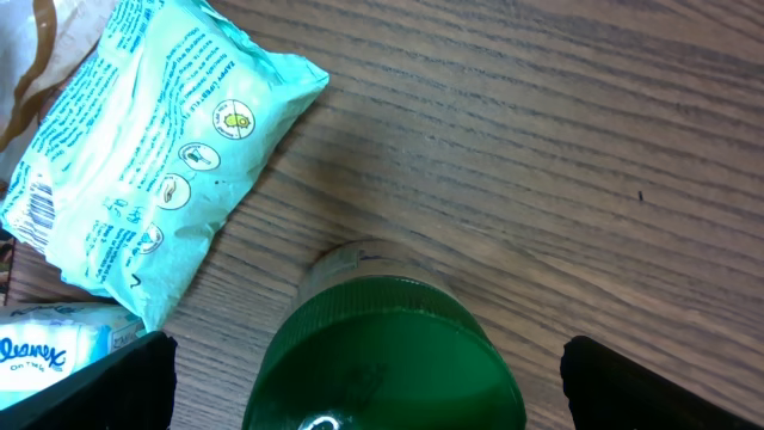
Q1. How far is the teal packet @ 179,106 in front of your fingers, counting only the gripper's forward direction in millimeters? Leave out the unit.
A1. 50

Q2. Along the approach direction, how far must the gripper still advance to reach the tan Pantree pouch in millimeters? Leave out the unit.
A2. 80

Q3. lateral offset of the tan Pantree pouch from the end effector's fingertips. [millimeters]
A3. left 118

Q4. How much up or down, in end-effector terms, separates the jaws' aim from the tan Pantree pouch in millimeters?
A4. up 74

Q5. In the wrist cam view, is the teal packet @ 179,106 up or down from where the gripper points, and by how much in millimeters?
A5. up 51

Q6. The teal packet @ 179,106, relative to the gripper: left side or right side?
A6. left

Q7. What depth would a depth sensor at the camera report for the green-capped bottle in millimeters? Leave out the unit.
A7. 82

